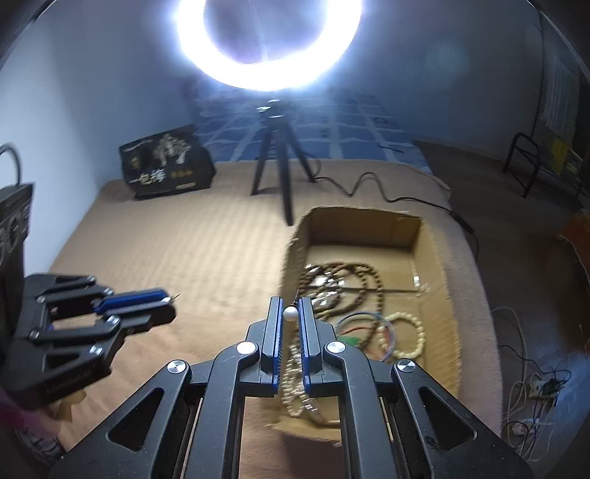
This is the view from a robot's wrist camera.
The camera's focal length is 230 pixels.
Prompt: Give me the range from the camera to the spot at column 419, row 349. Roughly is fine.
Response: About 20 centimeters

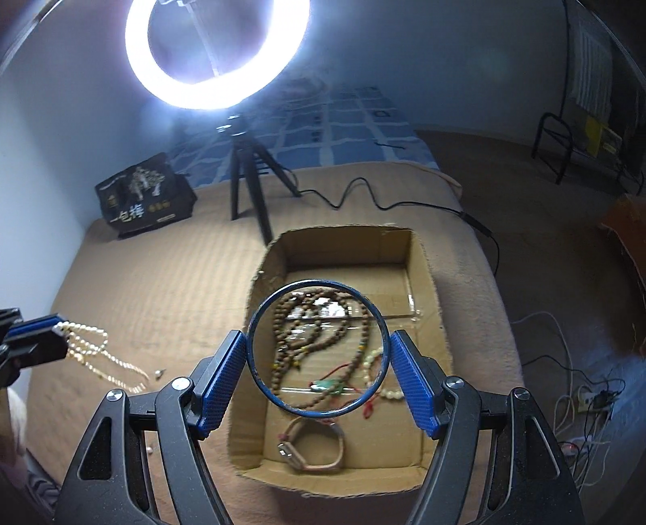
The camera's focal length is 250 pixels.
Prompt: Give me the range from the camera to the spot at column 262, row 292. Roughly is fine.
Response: About 26 centimeters

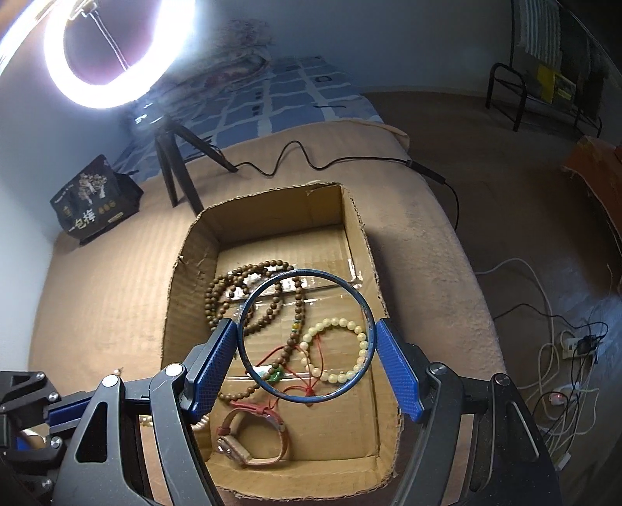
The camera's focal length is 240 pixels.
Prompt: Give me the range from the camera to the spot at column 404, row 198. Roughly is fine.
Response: About 29 centimeters

